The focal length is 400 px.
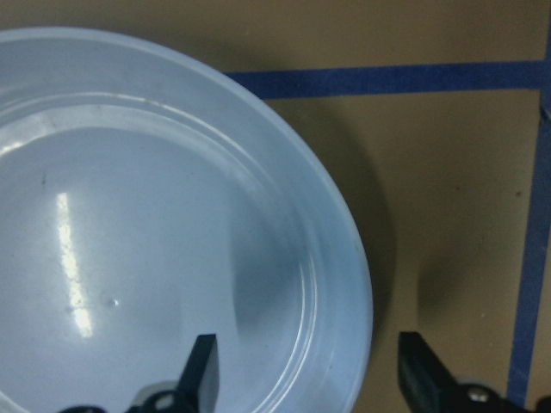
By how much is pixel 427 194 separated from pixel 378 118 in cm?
3.7

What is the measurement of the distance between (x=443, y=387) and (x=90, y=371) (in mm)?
139

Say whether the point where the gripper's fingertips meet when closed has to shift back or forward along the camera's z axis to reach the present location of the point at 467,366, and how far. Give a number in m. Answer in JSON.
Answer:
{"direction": "forward", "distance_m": 0.019}

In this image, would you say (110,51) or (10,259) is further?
(10,259)

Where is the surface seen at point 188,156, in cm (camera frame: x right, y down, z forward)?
(-3.4, -1.8, 14.7)

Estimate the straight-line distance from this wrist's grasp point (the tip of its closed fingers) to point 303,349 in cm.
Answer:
0.6

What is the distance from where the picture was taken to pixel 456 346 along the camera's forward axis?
176 mm

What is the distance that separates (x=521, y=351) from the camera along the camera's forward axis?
0.177 metres

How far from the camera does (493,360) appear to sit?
17.8cm

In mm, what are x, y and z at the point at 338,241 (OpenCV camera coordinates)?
(21, 14, 145)

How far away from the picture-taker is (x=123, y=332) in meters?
0.165

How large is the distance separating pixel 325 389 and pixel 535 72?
148 mm

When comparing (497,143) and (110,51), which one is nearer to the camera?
(110,51)

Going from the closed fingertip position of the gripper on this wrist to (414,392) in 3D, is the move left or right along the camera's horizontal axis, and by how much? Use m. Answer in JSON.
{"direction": "right", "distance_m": 0.034}

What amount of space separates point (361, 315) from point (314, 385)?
1.56 inches

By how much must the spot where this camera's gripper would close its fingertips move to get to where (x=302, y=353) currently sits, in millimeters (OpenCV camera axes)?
(-2, 2, 6)

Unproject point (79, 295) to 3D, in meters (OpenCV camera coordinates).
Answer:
(-0.081, 0.037, 0.160)

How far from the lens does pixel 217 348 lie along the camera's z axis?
0.156 metres

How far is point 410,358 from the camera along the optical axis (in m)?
0.139

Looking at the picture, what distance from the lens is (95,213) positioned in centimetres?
15.3

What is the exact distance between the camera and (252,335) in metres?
0.166

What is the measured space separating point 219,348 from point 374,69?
12.8 centimetres

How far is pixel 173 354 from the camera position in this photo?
0.549 ft

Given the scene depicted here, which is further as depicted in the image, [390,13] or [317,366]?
[317,366]

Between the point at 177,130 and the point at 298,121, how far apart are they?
0.045 m
